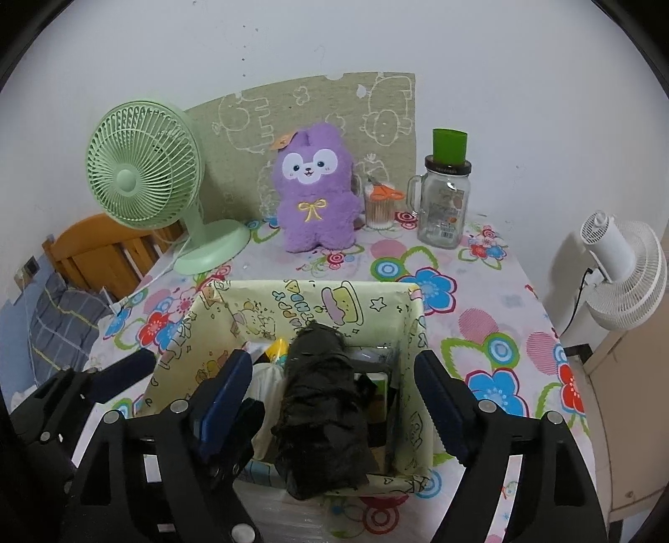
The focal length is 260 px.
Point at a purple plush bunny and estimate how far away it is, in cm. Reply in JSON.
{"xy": [317, 191], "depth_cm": 37.4}
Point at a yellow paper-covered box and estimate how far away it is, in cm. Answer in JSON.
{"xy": [317, 300], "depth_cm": 22.0}
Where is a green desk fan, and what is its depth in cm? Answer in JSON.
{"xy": [145, 176], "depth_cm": 25.5}
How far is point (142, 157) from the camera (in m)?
0.24
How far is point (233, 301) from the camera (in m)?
0.24
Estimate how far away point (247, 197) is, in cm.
51.4
